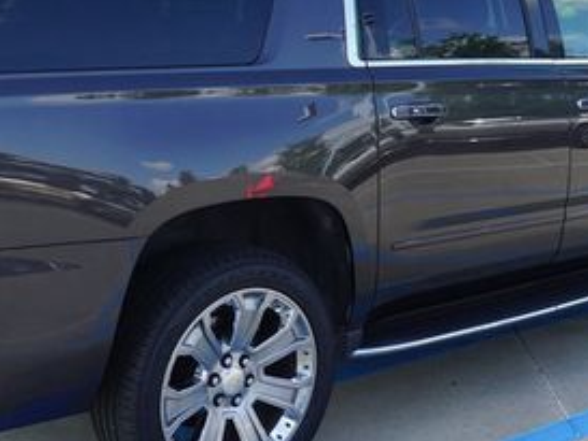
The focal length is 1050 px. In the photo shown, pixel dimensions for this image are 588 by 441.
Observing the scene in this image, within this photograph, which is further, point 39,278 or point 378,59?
point 378,59

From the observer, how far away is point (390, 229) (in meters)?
3.76

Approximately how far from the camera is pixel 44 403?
9.97 feet

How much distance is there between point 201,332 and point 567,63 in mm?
2068

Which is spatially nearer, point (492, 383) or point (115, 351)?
point (115, 351)

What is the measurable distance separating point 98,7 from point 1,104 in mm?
461

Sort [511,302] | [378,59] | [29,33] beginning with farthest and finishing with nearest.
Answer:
[511,302]
[378,59]
[29,33]

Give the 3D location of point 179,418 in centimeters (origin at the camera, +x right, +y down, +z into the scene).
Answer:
(-36, 62, 332)

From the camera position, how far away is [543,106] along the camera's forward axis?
4248 millimetres

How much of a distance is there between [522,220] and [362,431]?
105 cm

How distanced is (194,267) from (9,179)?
730 mm

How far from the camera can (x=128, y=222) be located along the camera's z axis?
3.00 meters

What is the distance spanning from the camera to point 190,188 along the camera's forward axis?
3.13m

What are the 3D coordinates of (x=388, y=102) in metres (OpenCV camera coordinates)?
(0.33, -0.41, 3.66)

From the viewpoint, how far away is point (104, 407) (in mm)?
3233

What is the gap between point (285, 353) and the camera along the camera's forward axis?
3.53 m

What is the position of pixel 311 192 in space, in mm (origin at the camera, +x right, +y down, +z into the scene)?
(55, -93, 3453)

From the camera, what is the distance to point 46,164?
2835 mm

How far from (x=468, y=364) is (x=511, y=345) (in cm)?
38

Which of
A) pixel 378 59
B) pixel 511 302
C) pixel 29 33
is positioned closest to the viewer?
pixel 29 33

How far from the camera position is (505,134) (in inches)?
161

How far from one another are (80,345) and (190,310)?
367 millimetres
